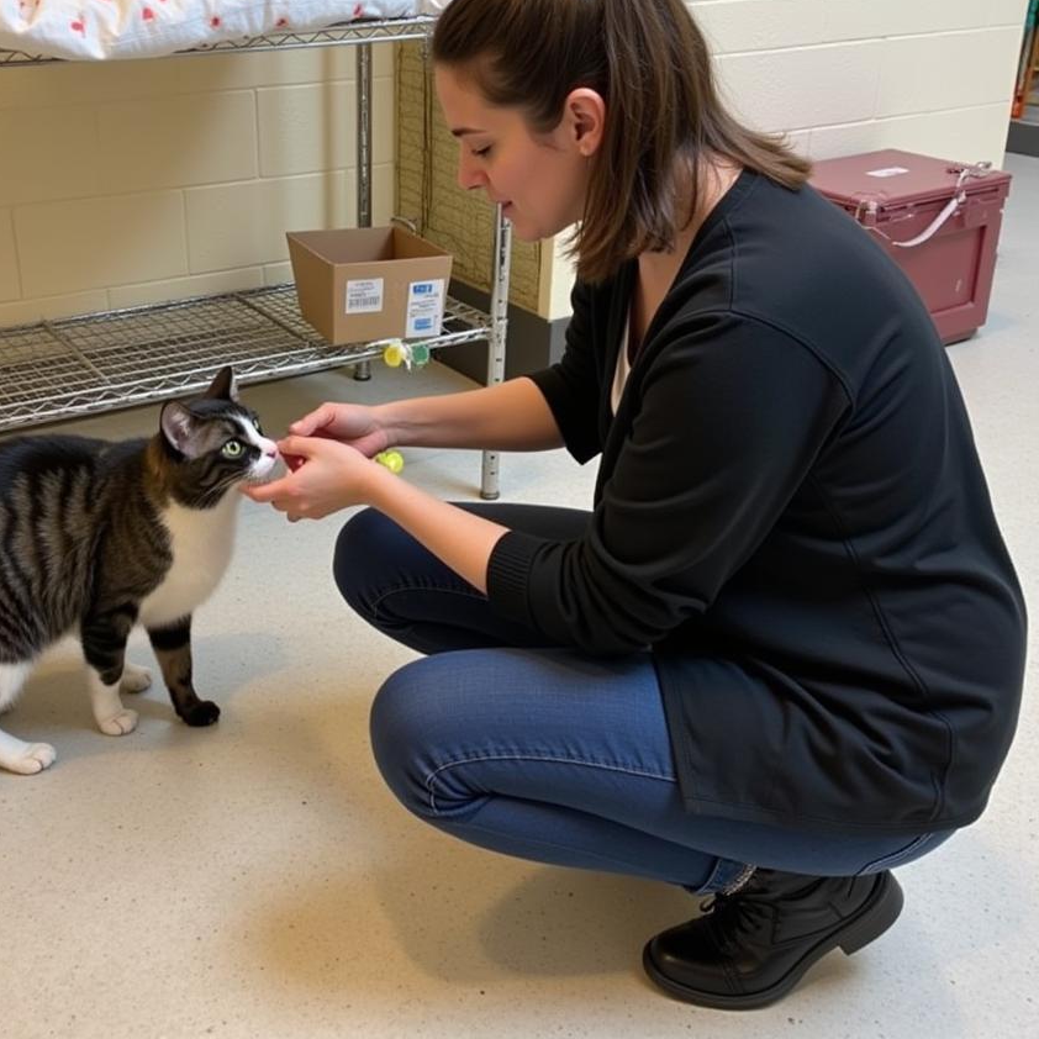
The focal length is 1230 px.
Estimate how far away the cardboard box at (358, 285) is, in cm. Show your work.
Endpoints: (293, 277), (451, 277)
True span ≈ 27.2 cm
Apparent span = 451 − 293 = 158 px
Distance from the camera = focal length × true span / apparent span = 1230 × 27.2 / 158 = 211.7 cm
